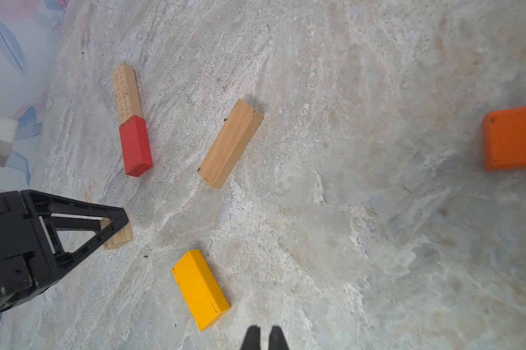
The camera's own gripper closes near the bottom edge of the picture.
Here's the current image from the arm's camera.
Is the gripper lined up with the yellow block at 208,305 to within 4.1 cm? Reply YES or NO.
NO.

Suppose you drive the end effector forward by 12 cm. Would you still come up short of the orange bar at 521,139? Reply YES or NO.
NO.

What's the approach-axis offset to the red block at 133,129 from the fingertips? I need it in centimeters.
23 cm.

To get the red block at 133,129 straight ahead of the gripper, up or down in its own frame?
Up.

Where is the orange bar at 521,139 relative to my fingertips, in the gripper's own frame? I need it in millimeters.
Right by 136 mm, then up by 53 mm, then forward by 72 mm.

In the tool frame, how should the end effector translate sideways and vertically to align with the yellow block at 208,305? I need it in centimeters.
Left by 5 cm, then down by 9 cm.

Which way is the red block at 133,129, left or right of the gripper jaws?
Left.

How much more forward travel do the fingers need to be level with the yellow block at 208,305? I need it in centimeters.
9 cm.

